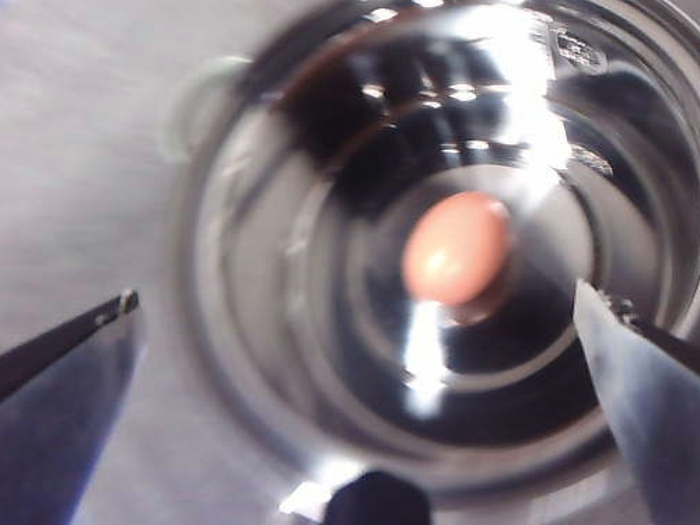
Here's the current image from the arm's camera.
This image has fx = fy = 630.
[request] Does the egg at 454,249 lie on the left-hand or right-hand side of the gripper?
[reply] right
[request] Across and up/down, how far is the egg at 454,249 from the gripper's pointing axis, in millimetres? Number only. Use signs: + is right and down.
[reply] (40, 58)
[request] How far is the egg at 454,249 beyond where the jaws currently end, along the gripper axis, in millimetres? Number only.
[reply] 141
